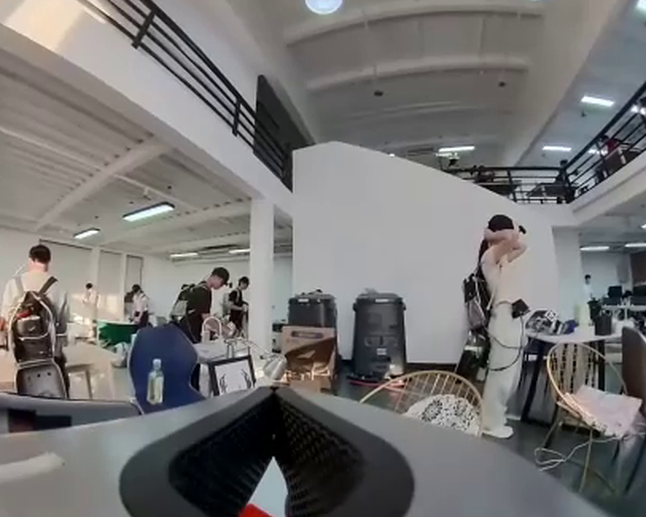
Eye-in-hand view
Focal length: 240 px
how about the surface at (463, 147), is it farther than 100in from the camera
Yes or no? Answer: Yes.
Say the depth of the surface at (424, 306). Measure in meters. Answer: 2.963m.
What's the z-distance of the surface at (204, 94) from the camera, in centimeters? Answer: 217.8cm.
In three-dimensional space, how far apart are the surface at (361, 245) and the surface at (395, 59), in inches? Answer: 152.1in.
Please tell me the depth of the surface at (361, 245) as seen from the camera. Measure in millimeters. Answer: 3313mm.
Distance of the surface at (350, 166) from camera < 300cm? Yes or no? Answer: No.
